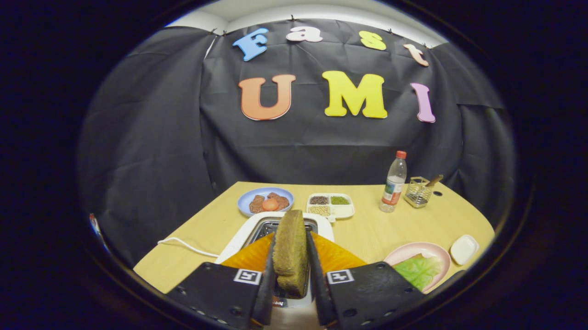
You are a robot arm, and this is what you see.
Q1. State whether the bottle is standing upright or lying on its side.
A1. The bottle is standing upright.

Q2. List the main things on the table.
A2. The table holds a white toaster, a blue plate of food, a white divided dish, a bottle with a red cap, a clear container, a pink plate with green food and a small white object.

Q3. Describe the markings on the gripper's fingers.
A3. Each side of the gripper has a square black-and-white marker on it.

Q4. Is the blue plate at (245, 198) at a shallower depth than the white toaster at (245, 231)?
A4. No

